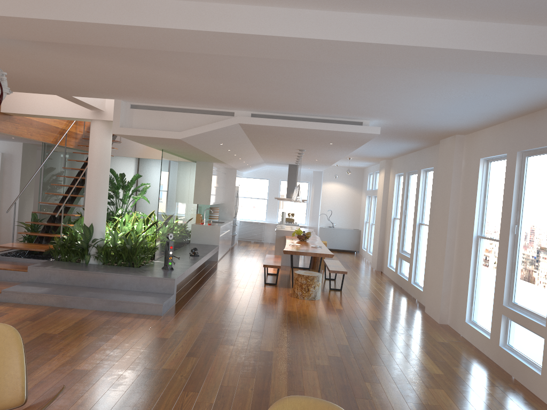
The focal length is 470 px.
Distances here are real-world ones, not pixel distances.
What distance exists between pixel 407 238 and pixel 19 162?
28.1ft

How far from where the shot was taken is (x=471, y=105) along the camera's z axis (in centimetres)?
474

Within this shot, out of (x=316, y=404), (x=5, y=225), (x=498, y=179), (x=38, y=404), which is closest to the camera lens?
(x=316, y=404)

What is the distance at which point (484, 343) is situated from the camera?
219 inches

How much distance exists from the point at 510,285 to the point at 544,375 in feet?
3.60

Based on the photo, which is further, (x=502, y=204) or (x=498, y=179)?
(x=498, y=179)

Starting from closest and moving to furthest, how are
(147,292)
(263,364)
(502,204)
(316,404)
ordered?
(316,404) → (263,364) → (502,204) → (147,292)

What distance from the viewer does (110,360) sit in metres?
4.41

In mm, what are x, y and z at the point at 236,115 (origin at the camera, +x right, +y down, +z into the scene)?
(-483, -1172, 6168)

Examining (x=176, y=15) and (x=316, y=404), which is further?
(x=176, y=15)

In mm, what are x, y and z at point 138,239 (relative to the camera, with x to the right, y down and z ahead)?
(-2077, 539, 7296)

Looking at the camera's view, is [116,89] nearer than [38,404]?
No

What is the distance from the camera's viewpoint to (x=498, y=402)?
13.6 feet

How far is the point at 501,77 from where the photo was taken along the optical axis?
3674 mm

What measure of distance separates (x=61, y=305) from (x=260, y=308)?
2654 millimetres

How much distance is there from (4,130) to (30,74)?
2.94 metres

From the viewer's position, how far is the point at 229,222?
1276 centimetres

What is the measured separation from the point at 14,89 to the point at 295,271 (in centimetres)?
482

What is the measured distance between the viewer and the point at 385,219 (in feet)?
37.6

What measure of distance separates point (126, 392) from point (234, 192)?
983 cm

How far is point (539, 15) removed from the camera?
2694 mm

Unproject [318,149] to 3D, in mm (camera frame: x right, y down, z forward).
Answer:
(808, -1002, 8584)

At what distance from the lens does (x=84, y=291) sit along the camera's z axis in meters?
6.35
